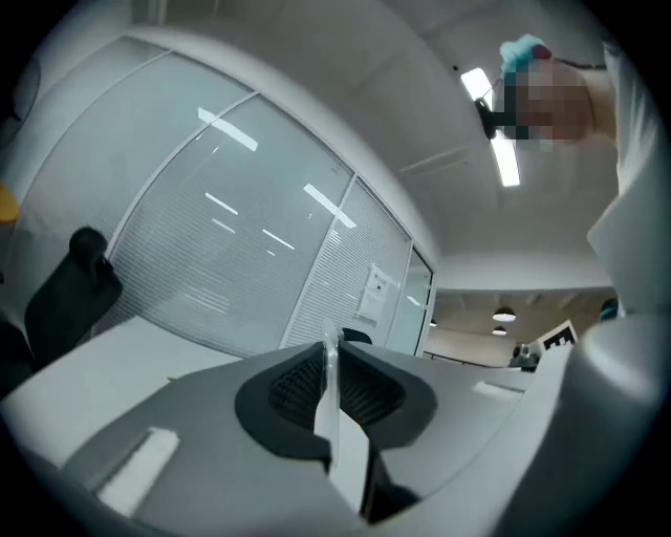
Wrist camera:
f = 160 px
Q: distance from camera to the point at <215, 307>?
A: 0.69 metres
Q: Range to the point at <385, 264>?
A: 1.53 metres
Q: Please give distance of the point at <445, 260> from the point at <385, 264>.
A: 1.71 metres
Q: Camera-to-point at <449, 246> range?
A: 2.53 metres
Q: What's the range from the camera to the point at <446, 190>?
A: 2.22 metres
